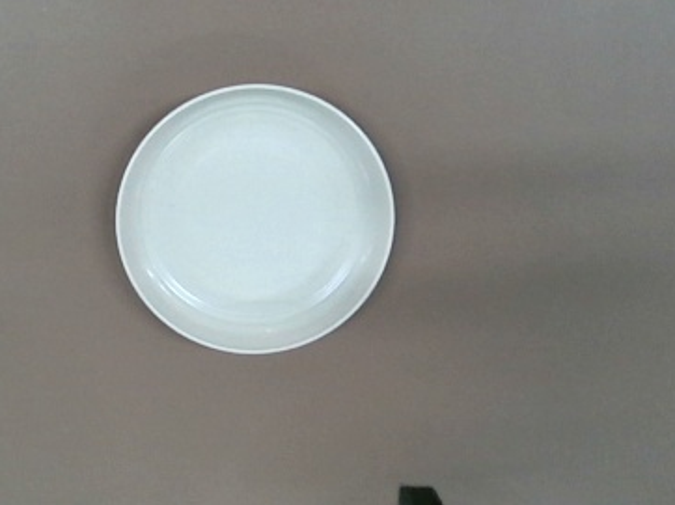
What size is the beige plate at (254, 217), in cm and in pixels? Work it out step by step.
Actual size ≈ 19.8 cm
Edge pixels: (116, 218), (394, 218)
Size in pixels = 394 − 116 = 278 px
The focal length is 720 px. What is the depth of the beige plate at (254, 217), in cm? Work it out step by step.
Distance = focal length × actual size / size in pixels = 720 × 19.8 / 278 = 51.3 cm
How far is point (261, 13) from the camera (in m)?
0.499
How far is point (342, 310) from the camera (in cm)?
53.8
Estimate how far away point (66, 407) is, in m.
0.578
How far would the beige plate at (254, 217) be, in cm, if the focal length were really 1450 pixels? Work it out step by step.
Distance = focal length × actual size / size in pixels = 1450 × 19.8 / 278 = 103.3 cm
